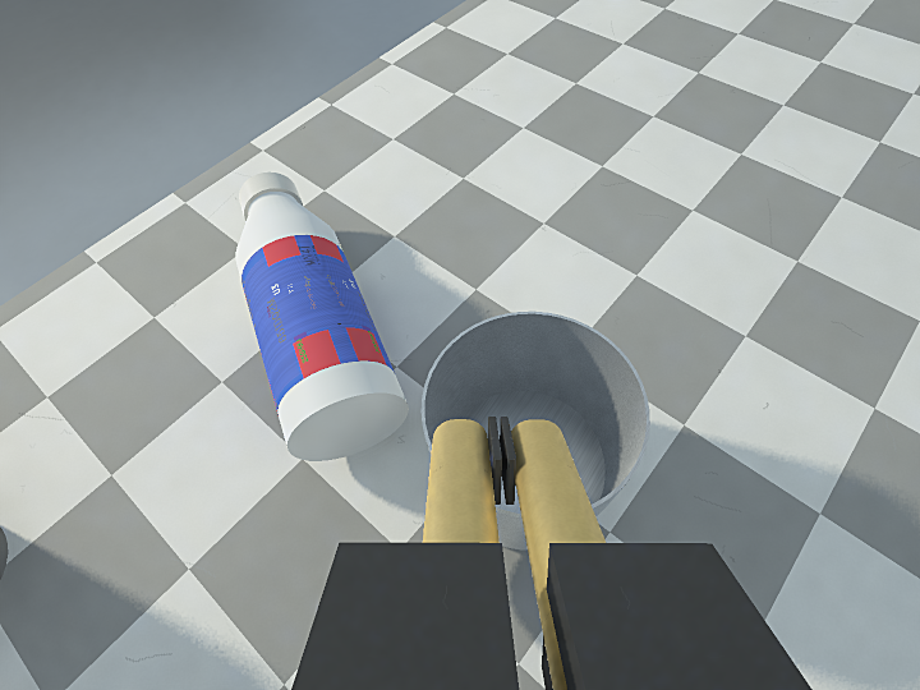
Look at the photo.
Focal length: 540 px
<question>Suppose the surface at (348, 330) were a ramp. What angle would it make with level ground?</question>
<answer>Approximately 33 deg</answer>
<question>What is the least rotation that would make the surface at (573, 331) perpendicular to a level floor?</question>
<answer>Approximately 1 deg</answer>
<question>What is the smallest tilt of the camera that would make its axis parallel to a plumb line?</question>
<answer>Approximately 32 deg</answer>
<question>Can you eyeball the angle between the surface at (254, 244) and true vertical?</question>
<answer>Approximately 63 deg</answer>
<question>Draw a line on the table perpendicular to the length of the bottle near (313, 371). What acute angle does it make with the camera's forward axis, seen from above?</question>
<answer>Approximately 67 deg</answer>
